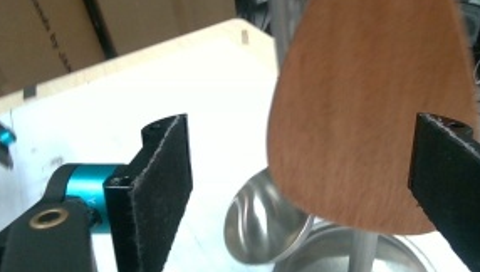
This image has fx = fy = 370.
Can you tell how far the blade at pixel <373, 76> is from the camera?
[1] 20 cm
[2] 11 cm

[2] 11 cm

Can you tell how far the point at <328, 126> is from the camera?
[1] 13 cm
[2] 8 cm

[1] 13 cm

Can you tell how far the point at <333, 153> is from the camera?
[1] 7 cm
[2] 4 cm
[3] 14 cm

[3] 14 cm

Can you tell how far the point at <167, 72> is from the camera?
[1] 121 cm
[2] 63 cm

[2] 63 cm

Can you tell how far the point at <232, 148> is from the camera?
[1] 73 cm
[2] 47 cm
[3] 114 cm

[2] 47 cm

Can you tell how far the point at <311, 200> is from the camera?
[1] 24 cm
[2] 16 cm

[2] 16 cm

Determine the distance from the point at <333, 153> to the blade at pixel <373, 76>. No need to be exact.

4 cm

